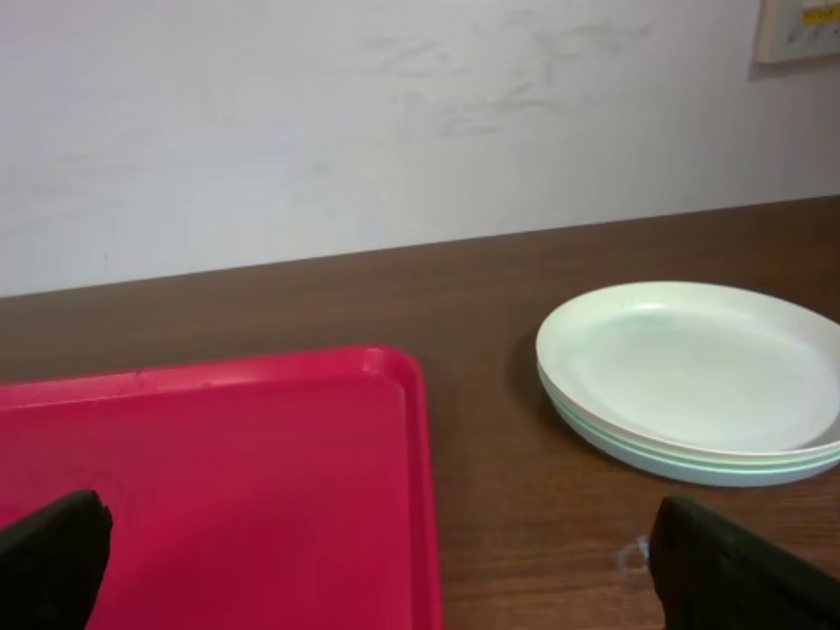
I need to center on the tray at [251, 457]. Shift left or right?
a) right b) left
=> b)
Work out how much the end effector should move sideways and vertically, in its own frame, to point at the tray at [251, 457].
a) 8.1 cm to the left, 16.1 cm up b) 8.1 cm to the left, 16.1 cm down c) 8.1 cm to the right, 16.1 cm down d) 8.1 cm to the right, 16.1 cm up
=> b)
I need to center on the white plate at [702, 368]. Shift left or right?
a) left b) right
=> b)
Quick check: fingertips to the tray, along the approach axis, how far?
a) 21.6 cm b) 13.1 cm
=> a)
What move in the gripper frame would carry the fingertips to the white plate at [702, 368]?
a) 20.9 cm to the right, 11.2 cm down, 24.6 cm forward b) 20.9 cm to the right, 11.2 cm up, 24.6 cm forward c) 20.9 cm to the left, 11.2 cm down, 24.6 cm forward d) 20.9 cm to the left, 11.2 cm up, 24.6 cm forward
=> a)
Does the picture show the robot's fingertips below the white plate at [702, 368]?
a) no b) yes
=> b)
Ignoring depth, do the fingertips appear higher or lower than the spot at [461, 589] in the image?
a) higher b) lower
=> a)
